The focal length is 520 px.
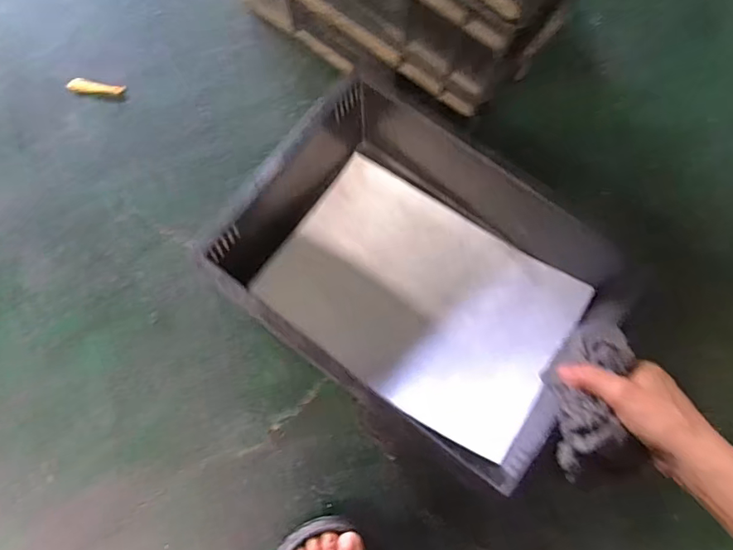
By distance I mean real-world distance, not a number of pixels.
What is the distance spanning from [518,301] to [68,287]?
0.48 metres

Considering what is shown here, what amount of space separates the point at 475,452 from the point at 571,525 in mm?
164

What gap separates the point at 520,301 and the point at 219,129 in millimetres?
392

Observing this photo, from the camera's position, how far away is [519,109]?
0.62m

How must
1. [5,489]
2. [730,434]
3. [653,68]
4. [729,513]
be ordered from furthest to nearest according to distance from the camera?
[653,68], [730,434], [5,489], [729,513]

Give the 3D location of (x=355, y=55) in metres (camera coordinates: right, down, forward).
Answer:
(-0.012, -0.239, 0.561)

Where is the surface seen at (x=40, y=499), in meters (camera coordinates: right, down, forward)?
(-0.322, 0.221, 0.509)

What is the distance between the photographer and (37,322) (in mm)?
542

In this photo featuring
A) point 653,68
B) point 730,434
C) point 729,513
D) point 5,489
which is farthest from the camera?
point 653,68

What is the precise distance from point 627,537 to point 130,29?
0.79 m

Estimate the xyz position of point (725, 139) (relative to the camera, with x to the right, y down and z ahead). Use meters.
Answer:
(0.410, -0.154, 0.587)

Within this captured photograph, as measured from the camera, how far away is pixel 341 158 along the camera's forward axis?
58.5 cm

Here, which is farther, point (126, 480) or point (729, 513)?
point (126, 480)

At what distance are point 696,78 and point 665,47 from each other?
63 millimetres

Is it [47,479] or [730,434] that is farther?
[730,434]

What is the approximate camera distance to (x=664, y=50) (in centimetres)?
64.5

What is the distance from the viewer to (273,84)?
619mm

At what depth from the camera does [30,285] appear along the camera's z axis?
55.0cm

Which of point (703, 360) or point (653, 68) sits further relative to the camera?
point (653, 68)

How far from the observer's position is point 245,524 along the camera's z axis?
0.51 m

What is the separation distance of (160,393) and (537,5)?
497 millimetres

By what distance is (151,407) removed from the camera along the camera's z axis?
1.754 feet

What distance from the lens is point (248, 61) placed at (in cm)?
62.3
